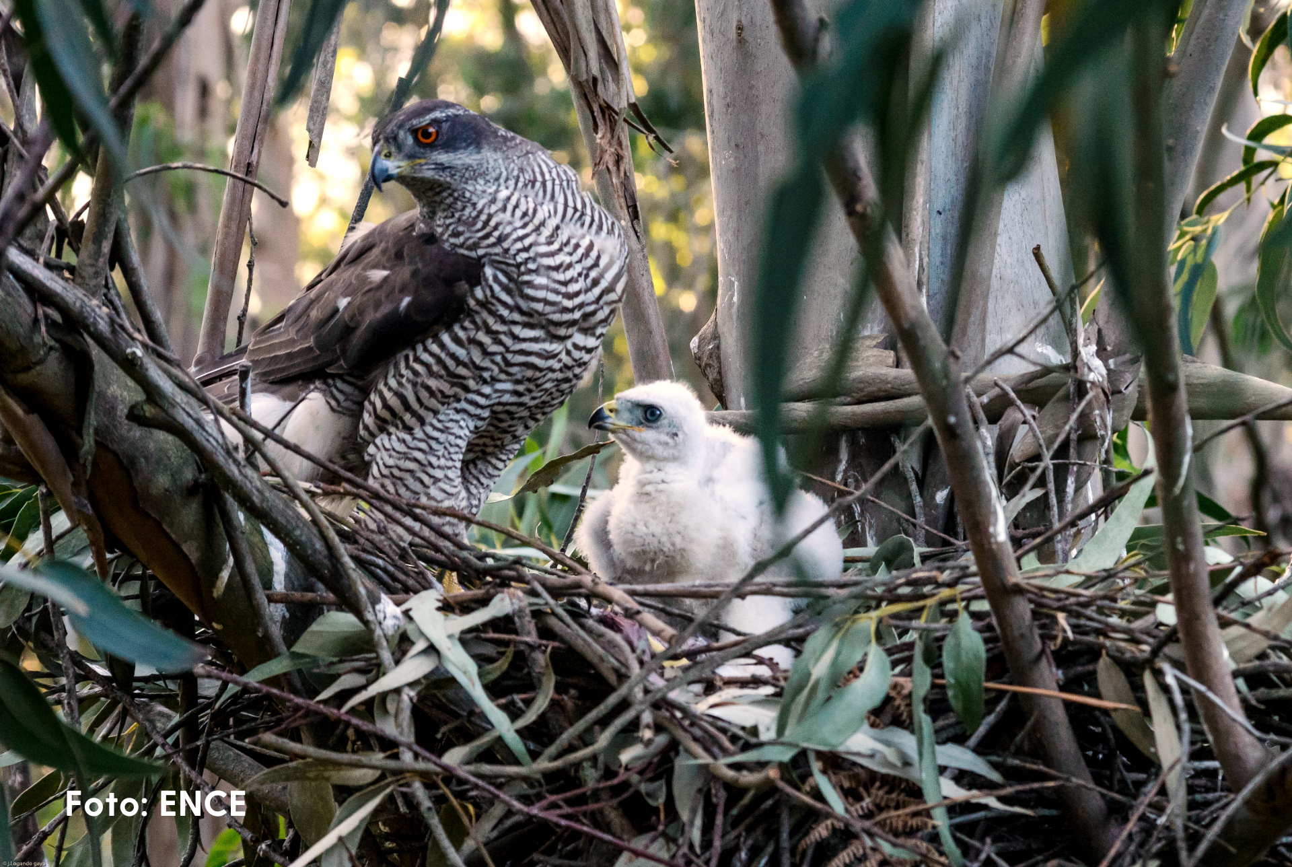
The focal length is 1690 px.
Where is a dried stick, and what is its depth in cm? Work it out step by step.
Location: (1181, 454)
Opposite edges: (1136, 27), (1239, 841)
Size in pixels = sqrt((1239 - 1136)^2 + (841 - 27)^2) = 820 px
Actual size ≈ 62.8 cm
Depth = focal length * actual size / size in pixels = 1690 * 62.8 / 820 = 129.4 cm
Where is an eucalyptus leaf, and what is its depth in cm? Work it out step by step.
Location: (465, 662)
Opposite edges: (424, 591), (525, 764)
Size in pixels = sqrt((525 - 424)^2 + (764 - 591)^2) = 200 px
Actual size ≈ 19.7 cm
Depth = focal length * actual size / size in pixels = 1690 * 19.7 / 200 = 166.5 cm
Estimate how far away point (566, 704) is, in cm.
168.9
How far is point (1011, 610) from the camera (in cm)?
145.4
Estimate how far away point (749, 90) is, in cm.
232.0
